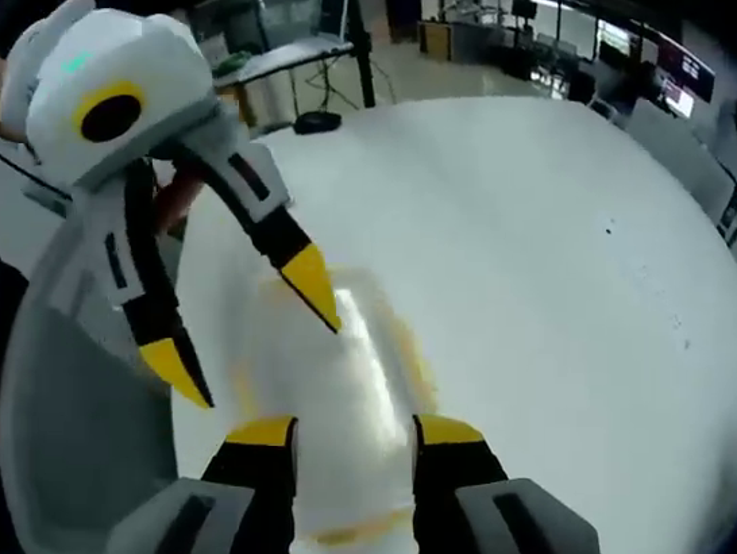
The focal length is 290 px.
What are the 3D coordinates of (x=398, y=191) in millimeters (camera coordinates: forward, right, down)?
(373, 42, -115)

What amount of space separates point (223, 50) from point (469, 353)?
7.546 feet

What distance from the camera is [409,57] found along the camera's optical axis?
3.757 metres

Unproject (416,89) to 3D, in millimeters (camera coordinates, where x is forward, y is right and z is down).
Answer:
(2635, 557, -2053)

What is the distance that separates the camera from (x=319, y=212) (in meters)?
0.359

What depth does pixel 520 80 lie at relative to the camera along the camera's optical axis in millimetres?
3042

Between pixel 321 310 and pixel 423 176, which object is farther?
pixel 423 176

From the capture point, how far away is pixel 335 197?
375mm

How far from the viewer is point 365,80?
2.324ft

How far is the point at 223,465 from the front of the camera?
0.065 m

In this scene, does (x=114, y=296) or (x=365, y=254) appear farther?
(x=365, y=254)

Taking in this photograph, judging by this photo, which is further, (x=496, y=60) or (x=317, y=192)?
(x=496, y=60)

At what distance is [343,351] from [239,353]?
0.340 feet

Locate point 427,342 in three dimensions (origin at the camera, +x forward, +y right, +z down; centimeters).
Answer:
(24.7, 5.3, 5.8)

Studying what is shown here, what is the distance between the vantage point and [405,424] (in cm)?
20.6

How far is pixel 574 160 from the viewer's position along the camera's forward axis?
420mm

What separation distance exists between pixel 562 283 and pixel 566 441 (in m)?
0.169

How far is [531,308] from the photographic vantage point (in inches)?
10.04

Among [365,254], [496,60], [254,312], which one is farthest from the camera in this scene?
[496,60]

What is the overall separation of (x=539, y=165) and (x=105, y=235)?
0.549 m

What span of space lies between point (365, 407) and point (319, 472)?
0.221ft

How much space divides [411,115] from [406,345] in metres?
0.495

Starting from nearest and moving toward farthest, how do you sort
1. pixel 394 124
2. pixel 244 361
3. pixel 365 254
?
pixel 244 361 → pixel 365 254 → pixel 394 124
